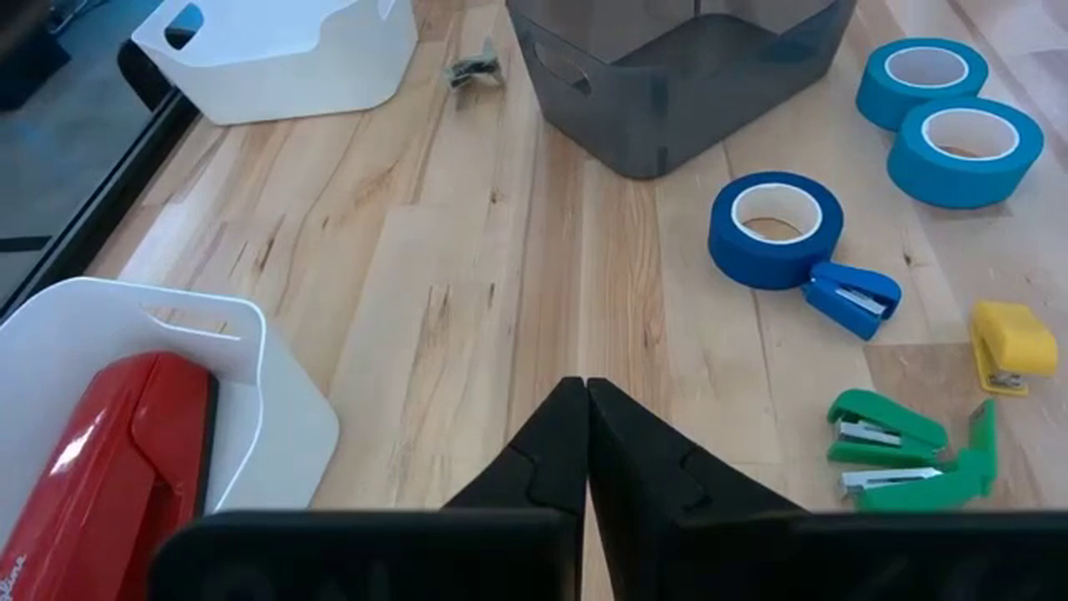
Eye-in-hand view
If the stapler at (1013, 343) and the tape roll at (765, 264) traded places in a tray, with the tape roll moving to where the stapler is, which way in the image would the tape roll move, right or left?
right

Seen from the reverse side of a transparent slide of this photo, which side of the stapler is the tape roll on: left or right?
right

